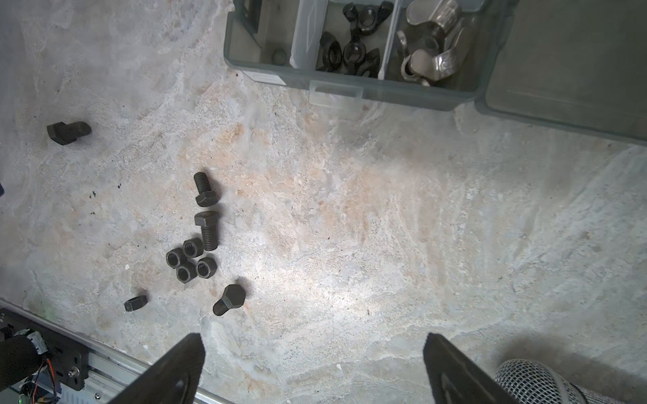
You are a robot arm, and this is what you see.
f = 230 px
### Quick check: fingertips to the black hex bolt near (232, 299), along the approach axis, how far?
5.1 inches

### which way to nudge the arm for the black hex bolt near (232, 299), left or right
left

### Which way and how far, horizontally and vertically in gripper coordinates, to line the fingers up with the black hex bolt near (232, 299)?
3.5 inches left and 4.2 inches down

